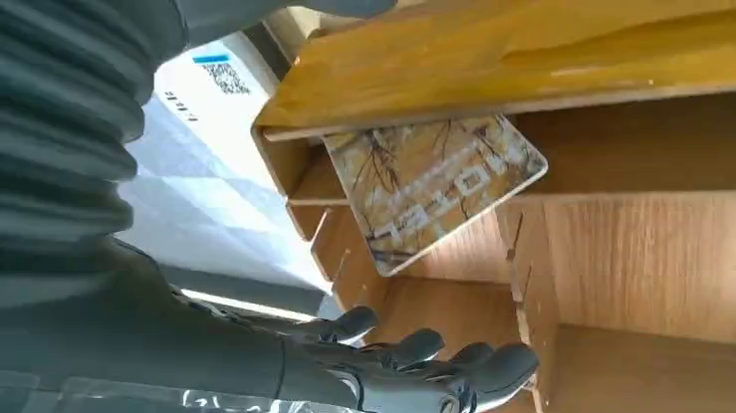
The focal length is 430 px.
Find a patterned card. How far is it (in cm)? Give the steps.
Position in the image: (429, 173)
Edge pixels: (351, 208), (522, 136)
Size in the image = √((522 − 351)² + (208 − 136)²) = 186 px
Real size ≈ 5.5 cm
Distance = focal length × real size / size in the image = 430 × 5.5 / 186 = 12.7 cm
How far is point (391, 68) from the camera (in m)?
0.16
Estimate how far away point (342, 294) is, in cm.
22.3
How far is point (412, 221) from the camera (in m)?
0.12
